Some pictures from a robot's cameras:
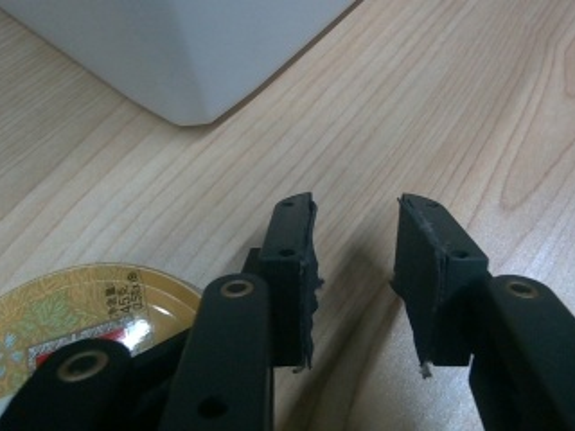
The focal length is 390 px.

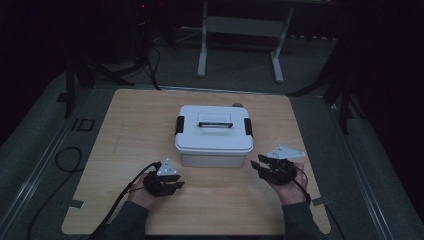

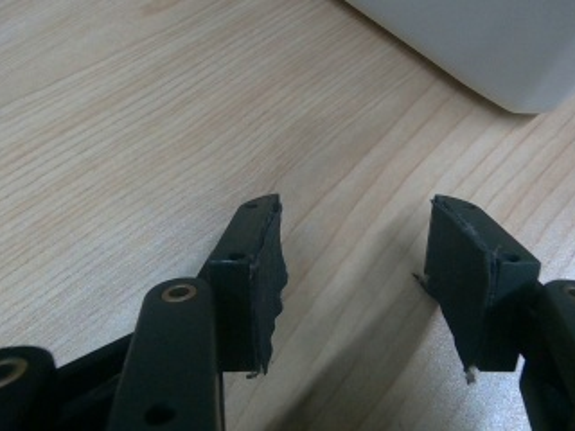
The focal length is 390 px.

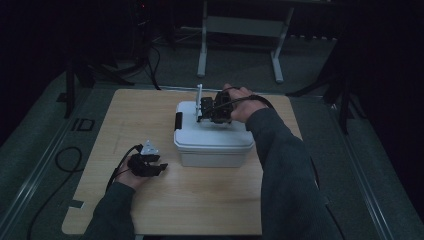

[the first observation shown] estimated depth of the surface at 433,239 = 73mm
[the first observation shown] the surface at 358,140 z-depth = 130mm
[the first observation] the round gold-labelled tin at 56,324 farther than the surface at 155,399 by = 22mm
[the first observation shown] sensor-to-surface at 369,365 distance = 101mm
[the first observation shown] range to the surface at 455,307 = 71mm
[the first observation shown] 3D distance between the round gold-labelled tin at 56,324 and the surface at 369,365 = 73mm
